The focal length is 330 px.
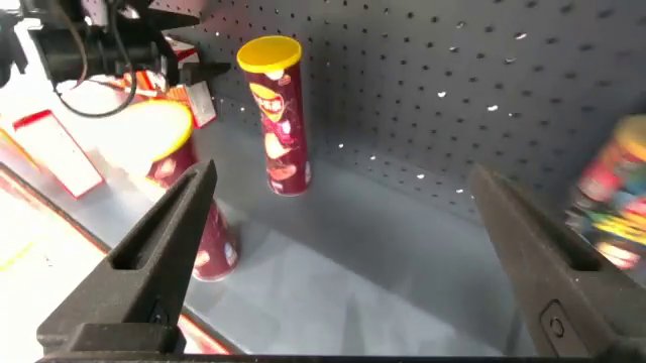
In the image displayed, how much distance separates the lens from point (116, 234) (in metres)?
0.463

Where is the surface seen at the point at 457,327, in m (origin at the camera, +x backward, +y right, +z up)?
(-0.366, 0.152, -0.164)

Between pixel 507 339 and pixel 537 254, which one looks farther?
pixel 507 339

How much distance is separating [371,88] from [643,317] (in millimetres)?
394

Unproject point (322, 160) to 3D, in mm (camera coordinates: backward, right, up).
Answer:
(-567, 1, 34)

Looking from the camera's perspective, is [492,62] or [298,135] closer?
[492,62]

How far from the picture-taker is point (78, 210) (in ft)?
1.637

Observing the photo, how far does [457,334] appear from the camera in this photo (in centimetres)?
36.1

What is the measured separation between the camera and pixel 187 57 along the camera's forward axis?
0.559 metres

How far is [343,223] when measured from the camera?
1.551ft

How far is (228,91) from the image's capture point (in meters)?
0.583

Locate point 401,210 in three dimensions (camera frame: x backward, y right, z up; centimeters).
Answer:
(-48.9, 11.8, -4.4)

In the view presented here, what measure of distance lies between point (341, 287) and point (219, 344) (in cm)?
15.1

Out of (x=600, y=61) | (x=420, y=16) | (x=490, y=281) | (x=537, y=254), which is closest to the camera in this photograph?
(x=537, y=254)

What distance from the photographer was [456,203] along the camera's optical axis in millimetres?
471

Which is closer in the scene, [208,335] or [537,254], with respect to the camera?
[537,254]

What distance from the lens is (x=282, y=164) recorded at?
0.472 meters

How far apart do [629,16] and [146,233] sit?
36.9 cm

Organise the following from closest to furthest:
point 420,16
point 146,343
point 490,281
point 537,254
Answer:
point 146,343 < point 537,254 < point 420,16 < point 490,281

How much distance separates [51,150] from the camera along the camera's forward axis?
18.54 inches

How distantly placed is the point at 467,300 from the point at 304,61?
1.227 feet

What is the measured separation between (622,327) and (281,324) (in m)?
0.350

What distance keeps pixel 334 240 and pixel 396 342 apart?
148mm
